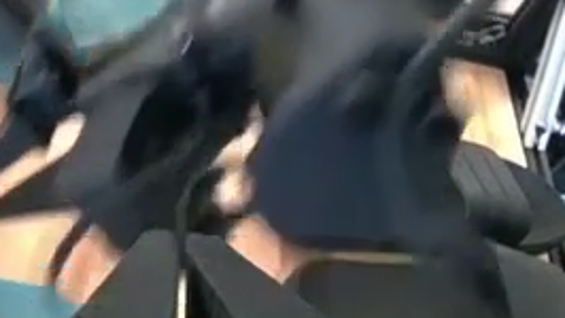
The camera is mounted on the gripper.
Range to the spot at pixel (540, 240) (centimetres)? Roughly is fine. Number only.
60
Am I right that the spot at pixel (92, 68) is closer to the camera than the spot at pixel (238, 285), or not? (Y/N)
N
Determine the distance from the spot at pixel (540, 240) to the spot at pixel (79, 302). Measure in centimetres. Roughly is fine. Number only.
36
